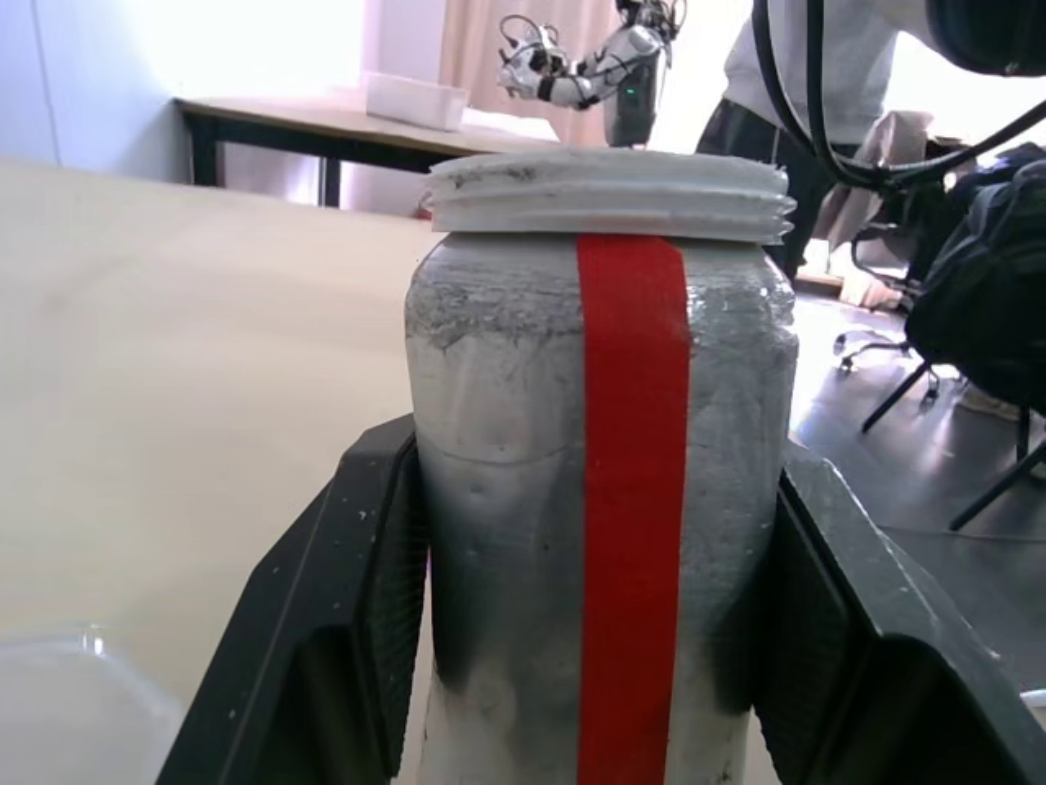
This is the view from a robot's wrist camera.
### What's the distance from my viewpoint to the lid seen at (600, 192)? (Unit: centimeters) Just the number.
6

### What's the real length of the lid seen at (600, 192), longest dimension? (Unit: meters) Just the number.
0.04

